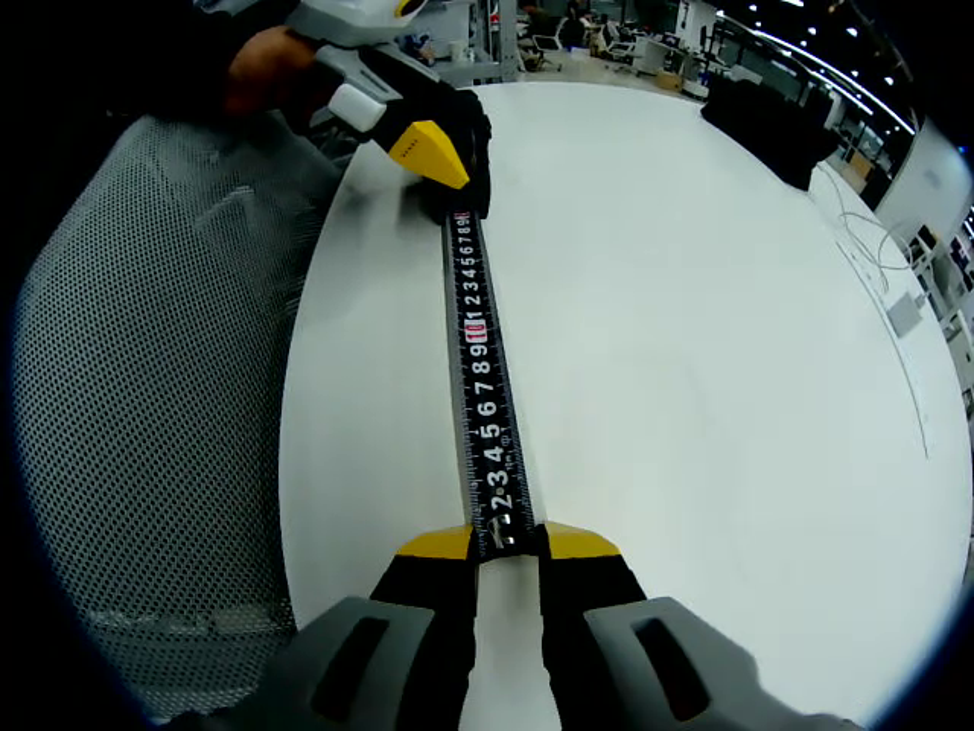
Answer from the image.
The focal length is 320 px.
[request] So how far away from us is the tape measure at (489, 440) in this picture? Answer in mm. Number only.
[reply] 128
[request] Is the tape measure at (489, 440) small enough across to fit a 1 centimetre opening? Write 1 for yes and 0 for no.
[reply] 0
